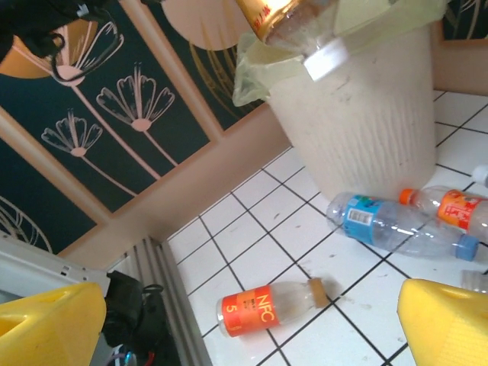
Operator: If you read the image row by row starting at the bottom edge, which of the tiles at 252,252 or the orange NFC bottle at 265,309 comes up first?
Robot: The orange NFC bottle
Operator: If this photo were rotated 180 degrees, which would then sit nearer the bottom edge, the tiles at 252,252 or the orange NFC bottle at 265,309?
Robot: The tiles
